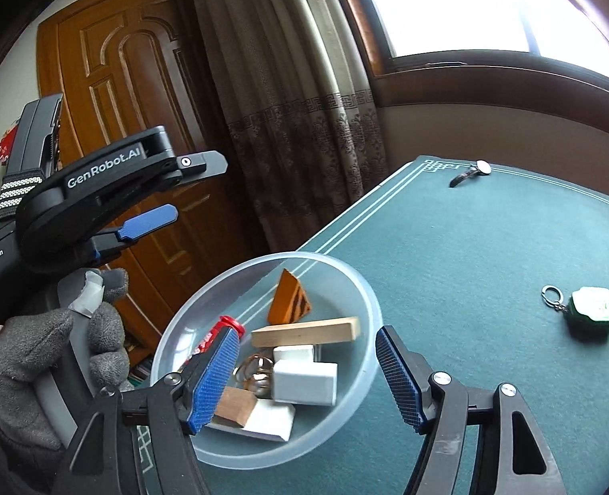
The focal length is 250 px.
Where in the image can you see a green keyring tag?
(591, 311)

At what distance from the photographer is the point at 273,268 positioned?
29.0 cm

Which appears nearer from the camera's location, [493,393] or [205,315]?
[493,393]

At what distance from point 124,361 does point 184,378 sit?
61mm

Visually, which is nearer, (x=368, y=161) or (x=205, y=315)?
(x=205, y=315)

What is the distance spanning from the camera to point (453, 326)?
0.560 ft

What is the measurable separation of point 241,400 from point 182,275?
1.066 meters

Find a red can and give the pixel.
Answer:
(215, 330)

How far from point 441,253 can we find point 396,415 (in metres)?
0.182

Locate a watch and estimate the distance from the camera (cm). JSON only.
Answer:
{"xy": [473, 171], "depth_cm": 35.1}

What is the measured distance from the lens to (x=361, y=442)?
0.122 metres

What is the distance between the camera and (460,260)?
22.6 cm

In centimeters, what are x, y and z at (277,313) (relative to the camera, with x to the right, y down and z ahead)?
(-2.7, 6.4, 23.4)

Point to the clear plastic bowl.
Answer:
(359, 291)

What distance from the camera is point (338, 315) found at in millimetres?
224

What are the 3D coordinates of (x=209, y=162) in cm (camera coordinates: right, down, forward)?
(-6.0, -5.4, 14.1)

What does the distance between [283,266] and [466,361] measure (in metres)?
0.215

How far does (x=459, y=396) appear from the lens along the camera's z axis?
0.187ft

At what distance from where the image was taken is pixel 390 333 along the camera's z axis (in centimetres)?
10.1

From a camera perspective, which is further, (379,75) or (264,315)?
(379,75)

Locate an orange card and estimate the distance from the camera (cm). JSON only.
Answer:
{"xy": [289, 299], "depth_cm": 22.3}

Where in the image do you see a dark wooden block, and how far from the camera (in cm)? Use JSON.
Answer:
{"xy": [235, 407], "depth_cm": 14.3}

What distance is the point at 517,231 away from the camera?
22.3 cm
